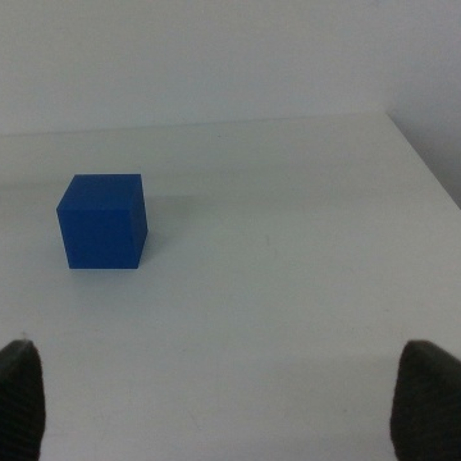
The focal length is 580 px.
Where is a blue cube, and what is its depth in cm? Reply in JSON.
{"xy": [103, 223], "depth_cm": 38.9}
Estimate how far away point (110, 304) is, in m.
0.38
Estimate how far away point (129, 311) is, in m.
0.37
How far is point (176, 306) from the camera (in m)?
0.38
